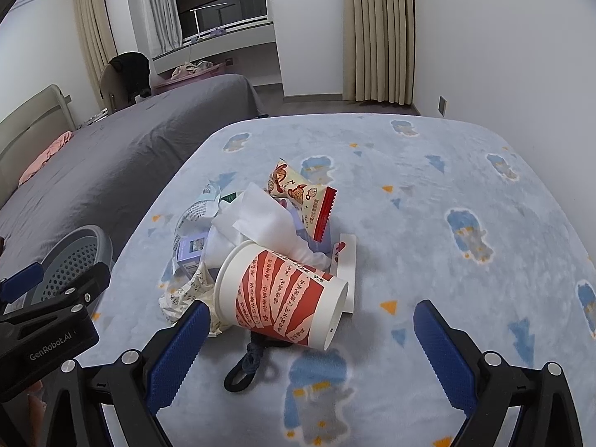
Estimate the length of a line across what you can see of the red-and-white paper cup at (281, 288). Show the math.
Real size ≈ 5.5 cm
Edges: (265, 334), (292, 260)
Size in pixels = √((292 − 265)² + (334 − 260)²) = 79 px
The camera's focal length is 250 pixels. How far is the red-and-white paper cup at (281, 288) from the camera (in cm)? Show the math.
Depth = focal length × real size / size in pixels = 250 × 5.5 / 79 = 17.4 cm
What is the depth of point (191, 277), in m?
0.236
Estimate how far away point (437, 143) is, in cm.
41.5
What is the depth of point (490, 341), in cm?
17.5
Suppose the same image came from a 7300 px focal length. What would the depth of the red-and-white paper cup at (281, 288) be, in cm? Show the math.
Depth = focal length × real size / size in pixels = 7300 × 5.5 / 79 = 508.2 cm
